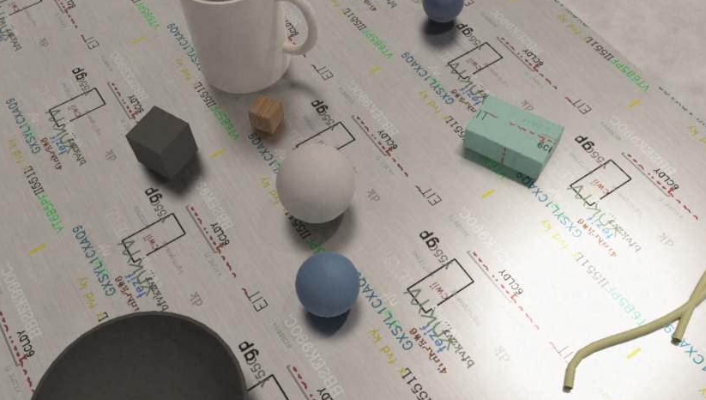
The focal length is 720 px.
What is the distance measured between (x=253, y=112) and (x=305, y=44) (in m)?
0.083

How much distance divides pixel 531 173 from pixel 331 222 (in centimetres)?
18.1

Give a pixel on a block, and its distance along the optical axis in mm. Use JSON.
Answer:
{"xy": [162, 142], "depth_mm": 625}

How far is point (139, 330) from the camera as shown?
0.548 metres

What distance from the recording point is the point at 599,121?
668 millimetres

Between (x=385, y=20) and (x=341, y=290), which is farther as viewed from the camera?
(x=385, y=20)

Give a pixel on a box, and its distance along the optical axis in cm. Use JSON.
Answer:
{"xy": [512, 136], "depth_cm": 63.1}

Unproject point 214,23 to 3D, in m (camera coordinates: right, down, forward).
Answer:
(-0.121, -0.153, 0.625)

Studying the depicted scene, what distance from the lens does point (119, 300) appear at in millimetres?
591

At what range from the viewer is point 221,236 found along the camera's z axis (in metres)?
0.619

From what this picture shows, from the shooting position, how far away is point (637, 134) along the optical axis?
2.162 ft

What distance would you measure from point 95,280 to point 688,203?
1.666 ft

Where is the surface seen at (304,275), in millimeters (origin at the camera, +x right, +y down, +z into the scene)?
(-36, 57, 546)

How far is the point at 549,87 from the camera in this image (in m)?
0.692

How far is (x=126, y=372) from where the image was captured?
550 millimetres

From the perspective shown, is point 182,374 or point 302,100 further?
point 302,100

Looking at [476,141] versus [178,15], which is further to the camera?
[178,15]

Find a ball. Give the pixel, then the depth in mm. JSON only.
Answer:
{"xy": [327, 284], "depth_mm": 538}

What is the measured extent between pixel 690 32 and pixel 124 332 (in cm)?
154.2

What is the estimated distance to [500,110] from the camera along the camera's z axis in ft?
2.122

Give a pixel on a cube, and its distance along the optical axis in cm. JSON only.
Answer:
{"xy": [266, 113], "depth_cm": 65.8}
